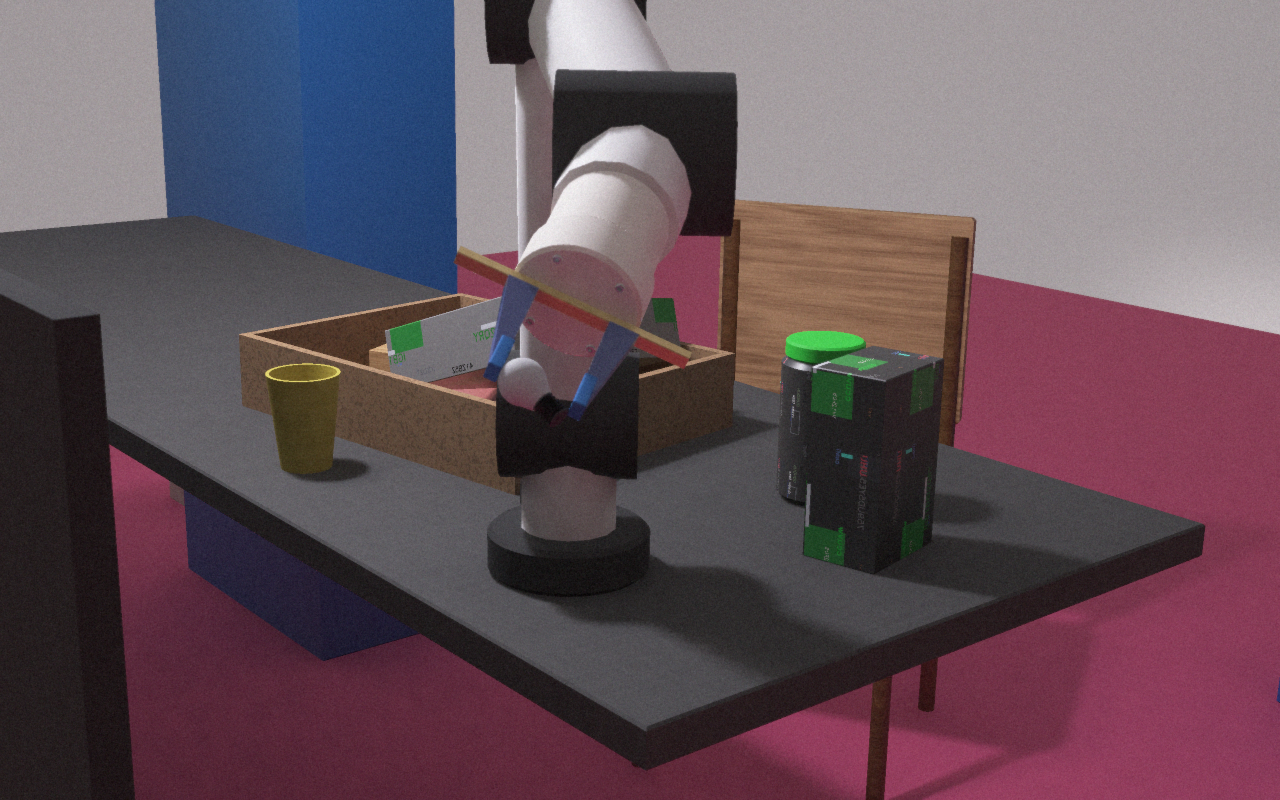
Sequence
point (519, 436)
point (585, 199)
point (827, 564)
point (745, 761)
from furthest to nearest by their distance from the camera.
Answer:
point (745, 761) > point (827, 564) > point (519, 436) > point (585, 199)

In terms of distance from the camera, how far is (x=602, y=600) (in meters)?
1.156

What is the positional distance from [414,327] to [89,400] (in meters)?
0.821

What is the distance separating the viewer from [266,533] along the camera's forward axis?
52.77 inches

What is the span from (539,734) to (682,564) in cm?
148.5

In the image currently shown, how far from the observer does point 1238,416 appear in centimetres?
459.6

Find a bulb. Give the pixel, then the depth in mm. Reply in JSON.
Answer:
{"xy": [530, 390], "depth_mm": 746}

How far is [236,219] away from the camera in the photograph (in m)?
2.878

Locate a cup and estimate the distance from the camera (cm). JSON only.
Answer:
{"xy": [304, 415], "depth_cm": 140.4}

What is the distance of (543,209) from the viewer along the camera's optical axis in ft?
3.534

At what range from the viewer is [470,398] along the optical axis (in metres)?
1.396

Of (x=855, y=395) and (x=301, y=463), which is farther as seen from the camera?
(x=301, y=463)

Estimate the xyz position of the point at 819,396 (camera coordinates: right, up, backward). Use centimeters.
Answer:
(13.6, 0.3, -121.2)

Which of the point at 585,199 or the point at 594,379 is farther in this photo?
the point at 585,199

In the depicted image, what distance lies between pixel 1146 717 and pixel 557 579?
1.881 metres

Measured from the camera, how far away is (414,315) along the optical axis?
177.1 centimetres

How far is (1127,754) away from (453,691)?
1.136 metres

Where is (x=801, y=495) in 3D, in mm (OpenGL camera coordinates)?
(137, -81, -1357)

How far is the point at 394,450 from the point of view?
4.853ft
